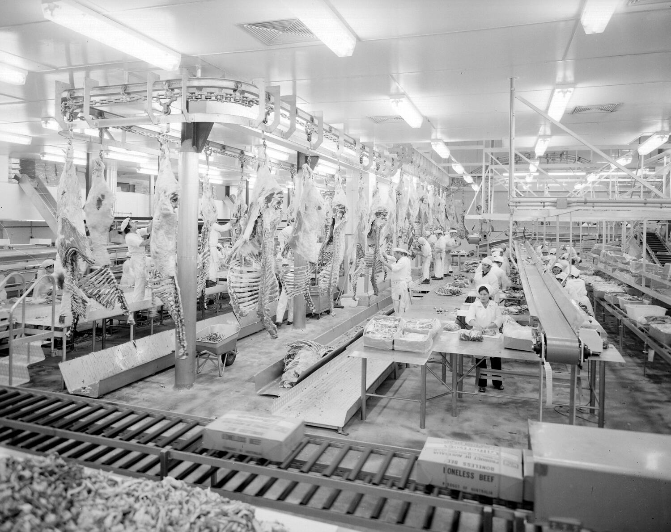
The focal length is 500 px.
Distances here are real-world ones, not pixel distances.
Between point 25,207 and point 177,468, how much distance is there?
1183 cm

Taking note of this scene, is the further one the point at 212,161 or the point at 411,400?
the point at 212,161

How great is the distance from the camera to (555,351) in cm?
313

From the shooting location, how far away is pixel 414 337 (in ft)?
20.1

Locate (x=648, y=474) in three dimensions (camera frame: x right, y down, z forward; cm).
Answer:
(120, 80, 191)

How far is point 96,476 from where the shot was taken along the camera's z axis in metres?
2.38

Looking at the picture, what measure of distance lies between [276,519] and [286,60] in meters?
4.96

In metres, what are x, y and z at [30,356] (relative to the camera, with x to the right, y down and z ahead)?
(-4.44, 1.31, 7.22)

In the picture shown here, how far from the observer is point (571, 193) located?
8.87 metres

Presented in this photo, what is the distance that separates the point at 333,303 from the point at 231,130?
5.86m

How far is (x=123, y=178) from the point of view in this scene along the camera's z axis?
63.2 ft

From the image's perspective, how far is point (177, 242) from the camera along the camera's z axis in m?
6.74

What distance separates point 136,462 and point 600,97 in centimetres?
740

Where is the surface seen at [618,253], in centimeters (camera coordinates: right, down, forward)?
(791, -35, 1387)

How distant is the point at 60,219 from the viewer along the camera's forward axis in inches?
217

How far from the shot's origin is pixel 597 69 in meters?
5.87

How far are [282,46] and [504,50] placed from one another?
2.40m

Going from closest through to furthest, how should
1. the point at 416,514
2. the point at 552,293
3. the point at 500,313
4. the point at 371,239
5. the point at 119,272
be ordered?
the point at 416,514
the point at 552,293
the point at 500,313
the point at 371,239
the point at 119,272

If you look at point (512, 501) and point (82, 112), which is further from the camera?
point (82, 112)

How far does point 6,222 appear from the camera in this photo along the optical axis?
13547mm

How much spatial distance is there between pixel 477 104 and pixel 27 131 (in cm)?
853

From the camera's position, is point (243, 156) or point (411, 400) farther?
point (243, 156)

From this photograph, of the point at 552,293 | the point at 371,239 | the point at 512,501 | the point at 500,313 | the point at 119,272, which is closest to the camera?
the point at 512,501
